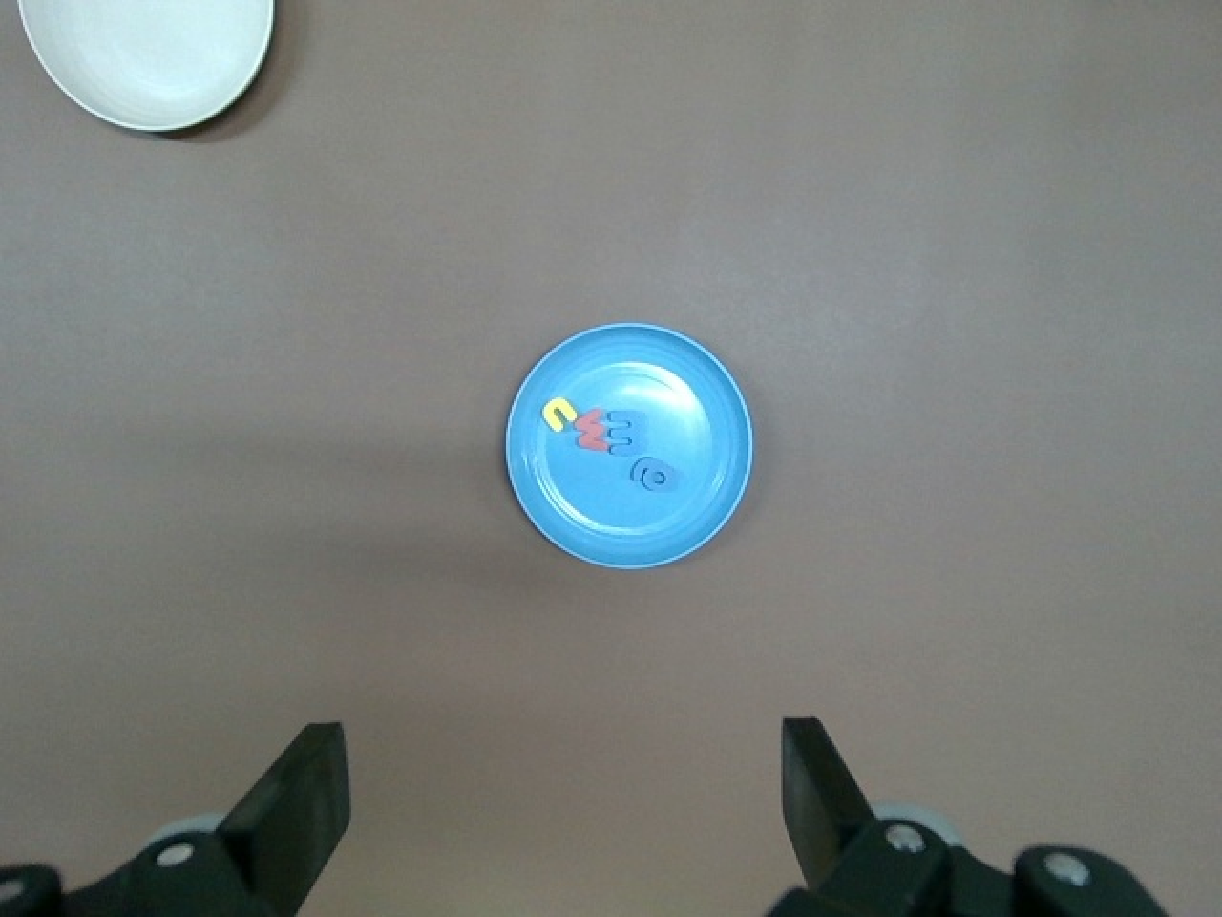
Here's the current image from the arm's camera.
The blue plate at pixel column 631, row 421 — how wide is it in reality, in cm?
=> 19.6
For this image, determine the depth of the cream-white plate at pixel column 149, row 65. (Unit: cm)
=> 57.9
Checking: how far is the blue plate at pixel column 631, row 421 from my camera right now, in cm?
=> 60.7
